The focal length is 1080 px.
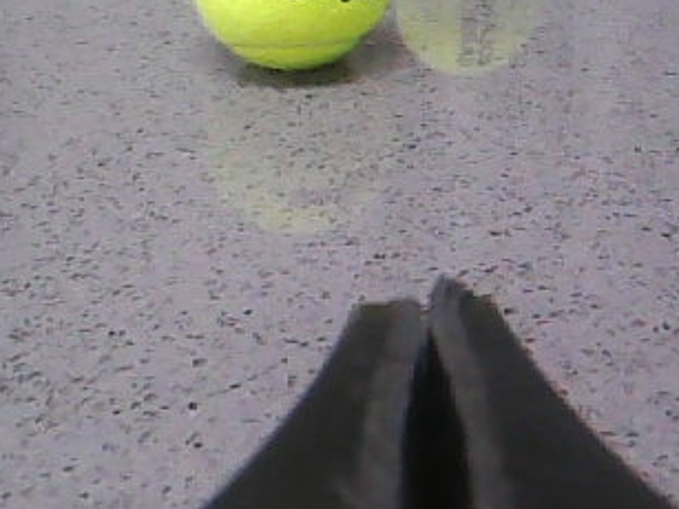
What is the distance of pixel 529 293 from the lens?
0.853 ft

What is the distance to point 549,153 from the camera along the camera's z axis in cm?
32.0

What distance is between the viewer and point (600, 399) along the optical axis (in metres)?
0.23

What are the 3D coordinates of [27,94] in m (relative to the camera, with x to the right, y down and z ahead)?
(-0.103, -0.053, 0.365)

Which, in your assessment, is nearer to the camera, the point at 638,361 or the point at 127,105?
the point at 638,361

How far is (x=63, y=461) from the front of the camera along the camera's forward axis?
0.22 metres

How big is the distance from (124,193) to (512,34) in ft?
0.55

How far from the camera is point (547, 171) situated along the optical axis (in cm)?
31.1

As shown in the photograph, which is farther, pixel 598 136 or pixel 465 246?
pixel 598 136

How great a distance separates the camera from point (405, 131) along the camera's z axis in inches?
13.14

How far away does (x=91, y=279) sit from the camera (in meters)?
0.27

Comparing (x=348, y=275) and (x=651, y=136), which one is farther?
(x=651, y=136)

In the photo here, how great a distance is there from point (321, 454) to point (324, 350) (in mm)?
158

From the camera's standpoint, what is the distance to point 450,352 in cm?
10.5

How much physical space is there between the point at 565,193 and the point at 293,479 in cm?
22.8

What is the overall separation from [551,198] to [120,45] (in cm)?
18.4

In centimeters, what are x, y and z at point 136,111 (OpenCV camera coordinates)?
(-6.5, -4.6, 35.1)

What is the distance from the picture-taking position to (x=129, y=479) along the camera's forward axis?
21.6 centimetres

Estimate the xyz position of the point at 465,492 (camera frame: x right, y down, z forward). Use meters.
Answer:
(0.010, 0.018, 0.087)

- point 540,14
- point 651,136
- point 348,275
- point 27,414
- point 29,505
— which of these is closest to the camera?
point 29,505

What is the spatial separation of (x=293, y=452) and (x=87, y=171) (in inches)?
9.63

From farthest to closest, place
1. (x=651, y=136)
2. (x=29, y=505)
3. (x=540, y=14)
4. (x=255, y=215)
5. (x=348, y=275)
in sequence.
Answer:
(x=540, y=14) → (x=651, y=136) → (x=255, y=215) → (x=348, y=275) → (x=29, y=505)

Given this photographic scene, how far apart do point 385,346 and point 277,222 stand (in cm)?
18.5
